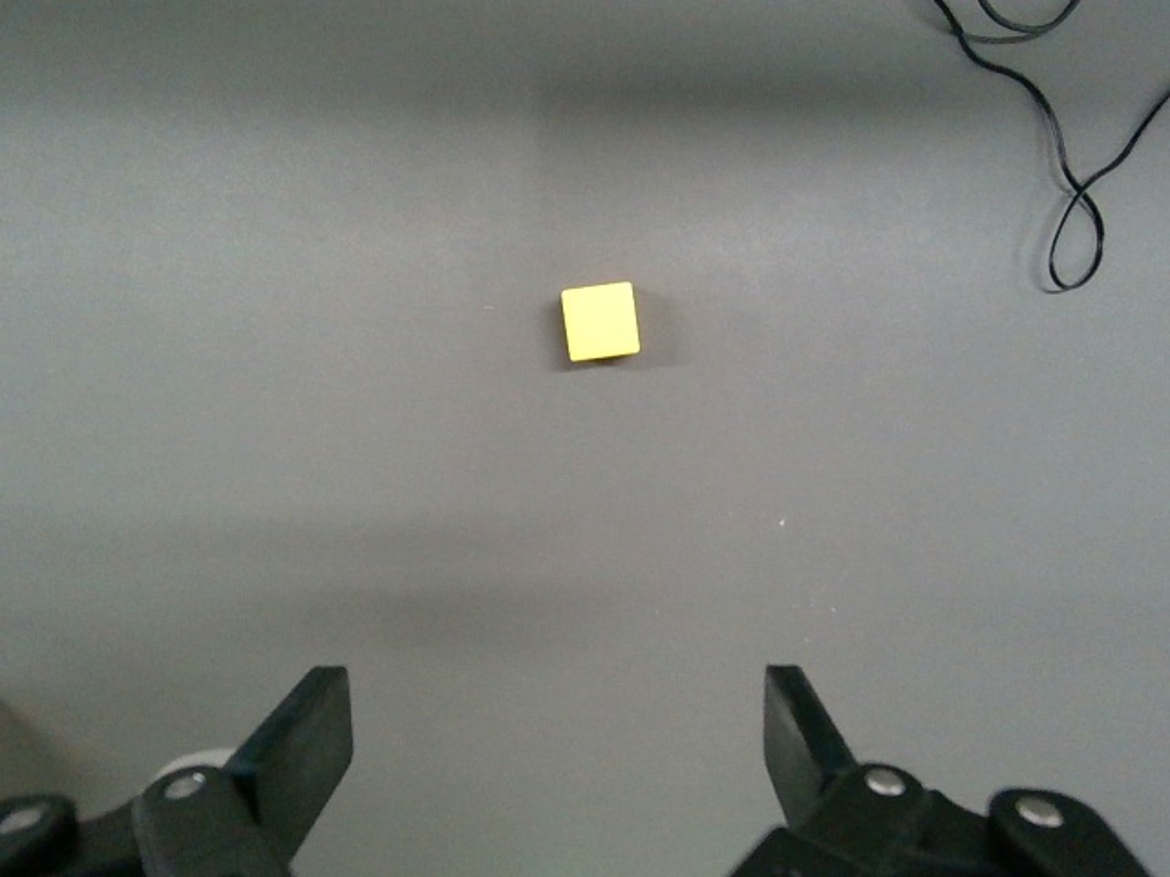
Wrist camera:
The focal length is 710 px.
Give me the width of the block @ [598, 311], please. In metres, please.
0.050 m
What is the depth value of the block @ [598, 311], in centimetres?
49.7 cm
